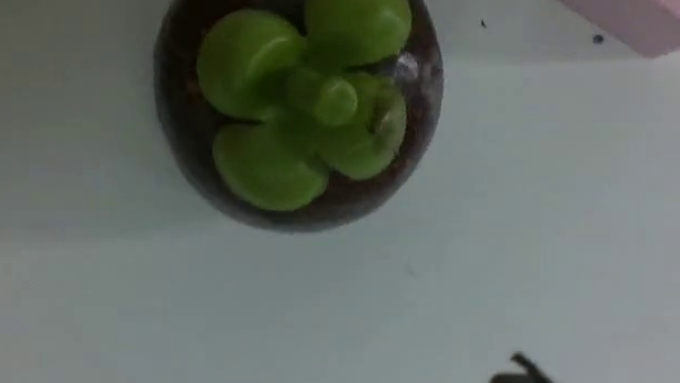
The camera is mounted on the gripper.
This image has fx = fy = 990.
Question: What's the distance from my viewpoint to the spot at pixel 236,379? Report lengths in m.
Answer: 0.238

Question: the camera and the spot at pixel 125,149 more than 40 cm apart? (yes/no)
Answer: no

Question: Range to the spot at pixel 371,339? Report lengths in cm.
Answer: 24.4

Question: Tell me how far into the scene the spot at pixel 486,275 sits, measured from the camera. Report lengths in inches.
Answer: 9.9

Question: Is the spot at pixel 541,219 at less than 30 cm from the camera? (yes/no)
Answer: yes

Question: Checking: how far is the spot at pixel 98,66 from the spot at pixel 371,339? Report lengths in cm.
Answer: 9.4

